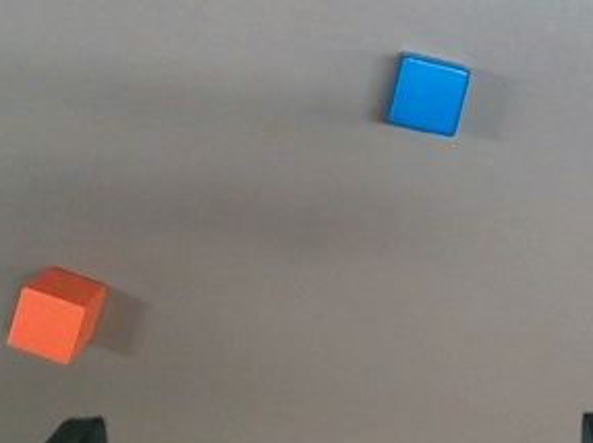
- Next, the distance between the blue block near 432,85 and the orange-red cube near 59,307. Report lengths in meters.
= 0.327
